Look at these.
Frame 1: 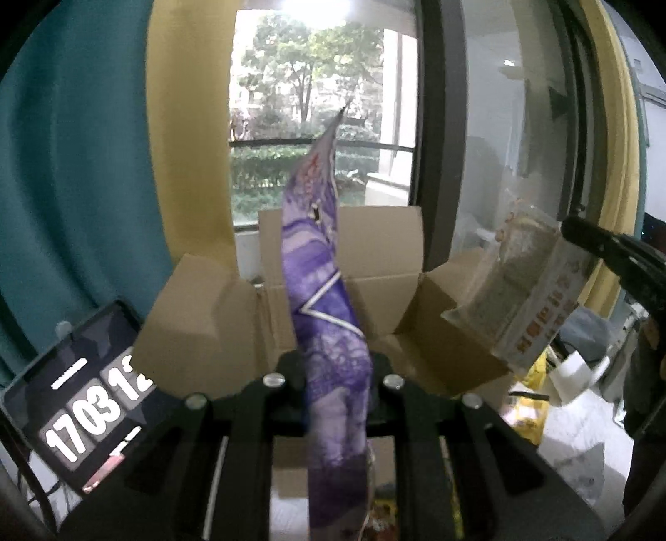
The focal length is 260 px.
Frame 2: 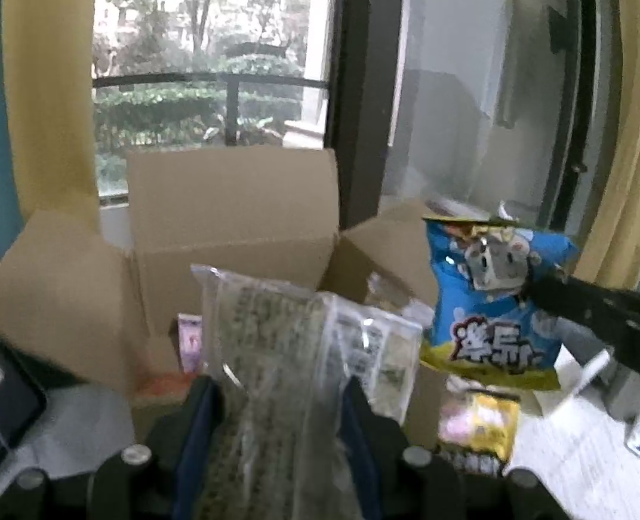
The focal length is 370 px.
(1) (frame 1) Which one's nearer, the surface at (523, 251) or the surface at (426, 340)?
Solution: surface at (523, 251)
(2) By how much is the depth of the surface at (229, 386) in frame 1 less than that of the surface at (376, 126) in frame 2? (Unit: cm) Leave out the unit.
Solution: 29.3
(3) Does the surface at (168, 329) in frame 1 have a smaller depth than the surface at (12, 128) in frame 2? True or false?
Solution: True
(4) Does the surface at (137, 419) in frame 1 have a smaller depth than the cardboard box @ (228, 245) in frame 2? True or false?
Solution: True
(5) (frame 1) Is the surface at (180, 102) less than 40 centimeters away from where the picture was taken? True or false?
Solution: True
